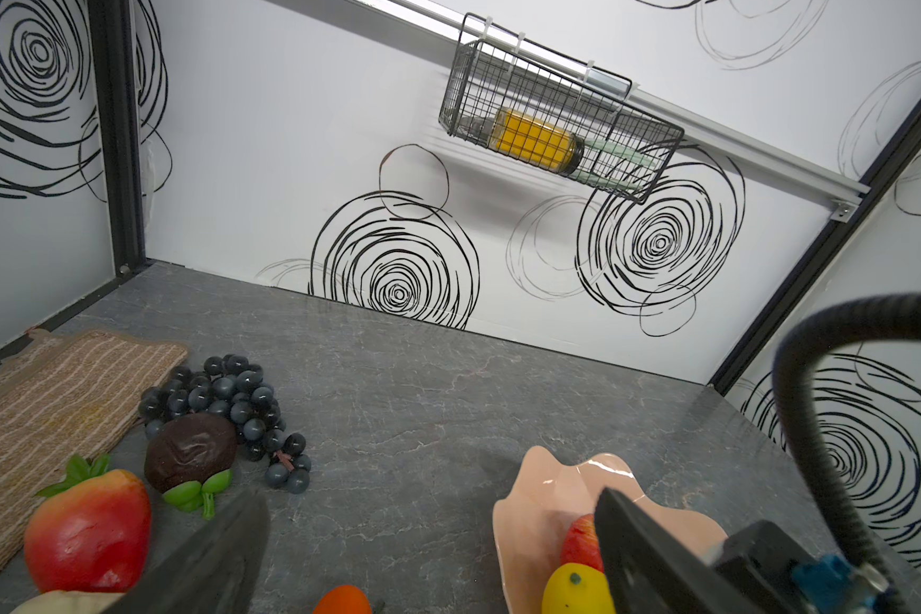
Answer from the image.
Question: Which way is the dark round fruit @ <275, 476> from the gripper, left or right?
Answer: left

Question: How far forward of the tool tip is the wrinkled dark brown fruit @ <191, 449>, along the tool axis?
Answer: 13.0 cm

Question: What lateral correction lines the TCP up with the red fruit @ <582, 551>?
Answer: 12.0 cm right

Question: What planar move lines the claw up with the red strawberry @ <89, 527>, no forward motion?
Answer: 20.6 cm left, 12.1 cm down

Question: Which side of the fingers is the wrinkled dark brown fruit @ <191, 449> on, and how far over?
Answer: 17.8 cm left

Question: Give the depth of the red fruit @ <582, 551> relative to the camera.
Answer: 28.0 cm

